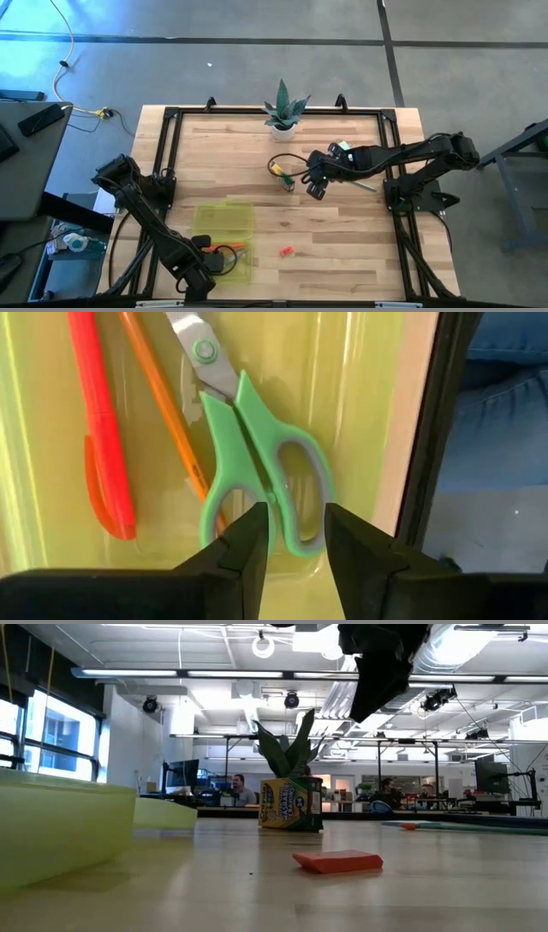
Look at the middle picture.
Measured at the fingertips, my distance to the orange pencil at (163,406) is 0.08 m.
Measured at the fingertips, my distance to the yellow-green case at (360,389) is 0.08 m.
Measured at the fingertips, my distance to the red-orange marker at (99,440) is 0.10 m.
